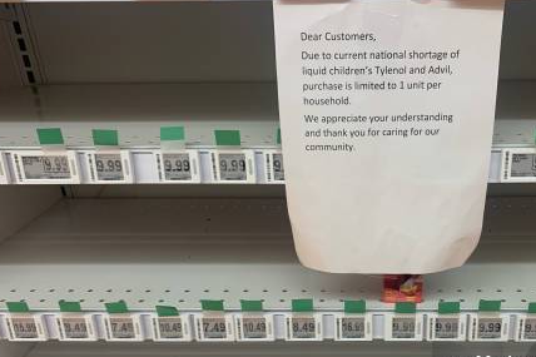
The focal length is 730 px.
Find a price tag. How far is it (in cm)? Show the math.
Position in the image: (45, 167)
Edges: (14, 164), (78, 169)
Size in the image = √((78 - 14)² + (169 - 164)²) = 64 px
Real size ≈ 7.4 cm
Depth = focal length × real size / size in the image = 730 × 7.4 / 64 = 84.4 cm
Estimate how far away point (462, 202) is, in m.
0.845
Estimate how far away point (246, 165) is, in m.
0.839
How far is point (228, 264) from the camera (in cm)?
103.7
